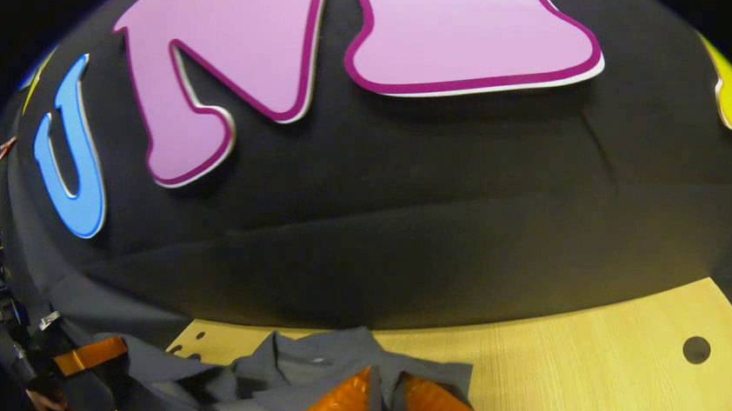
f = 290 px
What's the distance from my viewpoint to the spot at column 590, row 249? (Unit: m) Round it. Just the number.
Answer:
0.20
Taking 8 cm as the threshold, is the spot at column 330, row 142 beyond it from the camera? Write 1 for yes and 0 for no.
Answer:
1
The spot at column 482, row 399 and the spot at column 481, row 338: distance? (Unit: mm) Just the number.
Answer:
101
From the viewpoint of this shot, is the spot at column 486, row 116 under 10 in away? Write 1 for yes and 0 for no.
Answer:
1
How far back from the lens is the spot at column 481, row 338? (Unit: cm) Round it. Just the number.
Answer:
30
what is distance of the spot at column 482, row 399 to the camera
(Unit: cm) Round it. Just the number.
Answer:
21
